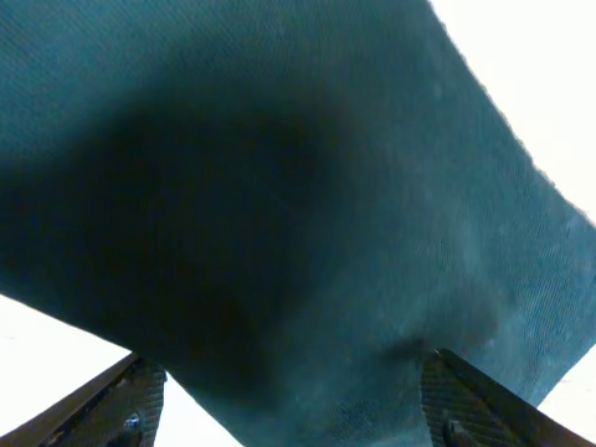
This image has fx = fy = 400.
How far from the camera would you say the point at (554,52) is? Round it. Write numbers in words. Answer: thirteen centimetres
In this picture, how far from the camera is the point at (510,379)? Round it. Write numbers in words. Answer: fourteen centimetres
The point at (560,101) — depth? Round it. Write numbers in words. Answer: fourteen centimetres
